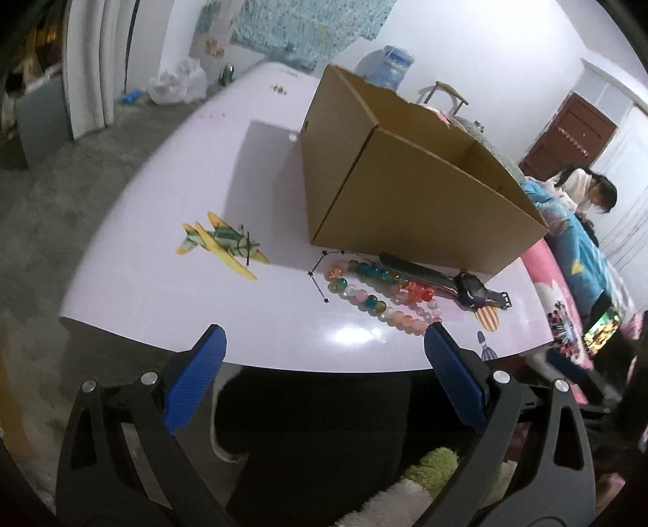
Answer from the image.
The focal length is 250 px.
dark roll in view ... no
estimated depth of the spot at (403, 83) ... 169.6cm
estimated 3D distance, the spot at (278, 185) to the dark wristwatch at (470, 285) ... 23.2cm
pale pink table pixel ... (170, 243)
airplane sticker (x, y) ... (222, 243)
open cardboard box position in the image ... (405, 190)
